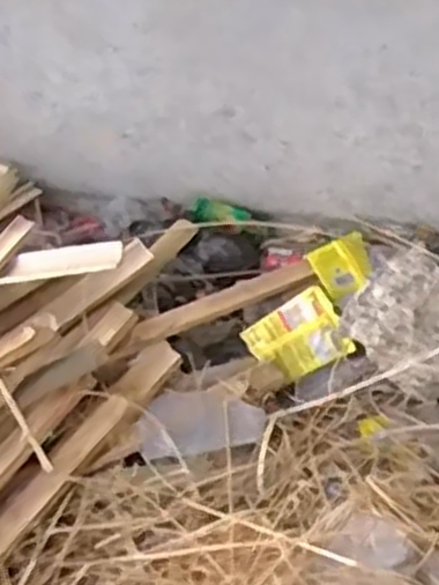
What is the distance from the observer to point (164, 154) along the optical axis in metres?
1.267

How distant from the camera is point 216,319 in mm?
1196

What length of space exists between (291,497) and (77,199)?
60.3cm

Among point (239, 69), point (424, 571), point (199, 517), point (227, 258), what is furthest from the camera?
point (227, 258)

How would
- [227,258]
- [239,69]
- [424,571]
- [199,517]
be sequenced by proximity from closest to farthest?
1. [424,571]
2. [199,517]
3. [239,69]
4. [227,258]

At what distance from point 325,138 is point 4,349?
48.1 cm

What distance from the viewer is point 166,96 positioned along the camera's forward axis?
47.63 inches

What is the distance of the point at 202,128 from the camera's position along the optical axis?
1.220 m

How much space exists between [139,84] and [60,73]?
0.341 feet

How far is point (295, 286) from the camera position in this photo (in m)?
1.207

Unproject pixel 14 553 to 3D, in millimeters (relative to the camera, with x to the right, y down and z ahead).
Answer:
(-213, 271, 983)

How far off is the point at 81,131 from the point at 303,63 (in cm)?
33.8

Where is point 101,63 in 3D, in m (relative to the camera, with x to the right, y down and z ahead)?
(-0.154, -0.300, 1.189)

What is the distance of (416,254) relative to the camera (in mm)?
1119

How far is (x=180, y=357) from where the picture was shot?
1129 millimetres

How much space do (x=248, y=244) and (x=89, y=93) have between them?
0.302 m

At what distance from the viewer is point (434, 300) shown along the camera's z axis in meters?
1.106

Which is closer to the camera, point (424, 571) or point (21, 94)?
point (424, 571)

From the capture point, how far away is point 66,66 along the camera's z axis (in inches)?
47.11

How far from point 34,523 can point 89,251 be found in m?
0.310

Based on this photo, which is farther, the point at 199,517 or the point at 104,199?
the point at 104,199

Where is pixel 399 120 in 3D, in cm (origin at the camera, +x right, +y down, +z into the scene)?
(22.8, -21.8, 113.8)
